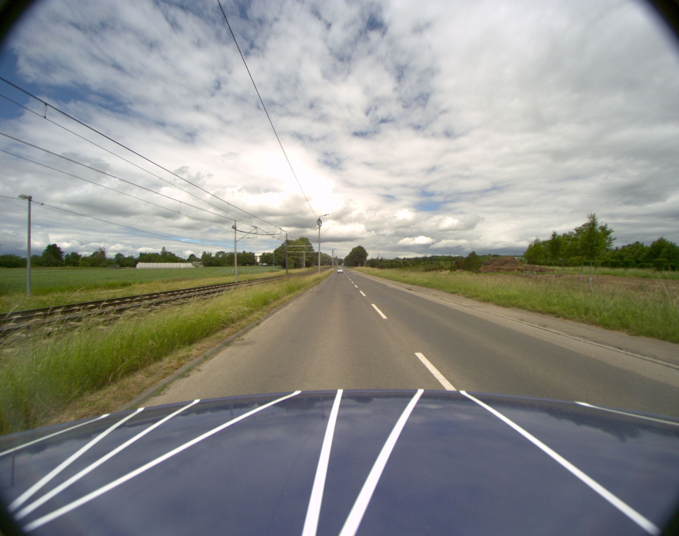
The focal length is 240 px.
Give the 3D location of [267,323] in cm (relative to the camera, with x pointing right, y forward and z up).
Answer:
(-234, 754, -168)

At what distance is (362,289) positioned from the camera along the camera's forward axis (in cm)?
1841

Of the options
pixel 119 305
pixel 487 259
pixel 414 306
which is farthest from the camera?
pixel 487 259

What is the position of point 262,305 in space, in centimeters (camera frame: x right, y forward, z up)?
(-292, 889, -129)

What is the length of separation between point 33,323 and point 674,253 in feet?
237

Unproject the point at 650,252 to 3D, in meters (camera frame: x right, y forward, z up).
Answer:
(56.61, 43.65, 3.40)

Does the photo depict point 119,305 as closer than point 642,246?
Yes

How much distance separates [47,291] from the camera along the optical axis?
16.7 m

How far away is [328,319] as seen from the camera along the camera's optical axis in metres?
7.92

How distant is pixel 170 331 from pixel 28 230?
54.6 ft

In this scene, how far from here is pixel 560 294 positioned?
9425 mm

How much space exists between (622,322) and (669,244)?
193 feet

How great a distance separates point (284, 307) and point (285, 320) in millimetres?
2474

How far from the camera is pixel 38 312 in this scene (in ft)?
31.4

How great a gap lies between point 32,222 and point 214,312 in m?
16.5

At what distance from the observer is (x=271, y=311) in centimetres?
900

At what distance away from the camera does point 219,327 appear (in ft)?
18.0

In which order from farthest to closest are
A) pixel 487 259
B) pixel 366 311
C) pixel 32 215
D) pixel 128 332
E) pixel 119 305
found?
1. pixel 487 259
2. pixel 32 215
3. pixel 119 305
4. pixel 366 311
5. pixel 128 332

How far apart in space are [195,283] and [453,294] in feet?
80.9

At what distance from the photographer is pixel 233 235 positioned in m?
32.9

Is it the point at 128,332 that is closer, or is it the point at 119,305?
the point at 128,332

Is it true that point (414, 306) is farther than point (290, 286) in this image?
No

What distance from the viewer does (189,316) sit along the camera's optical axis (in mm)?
4644
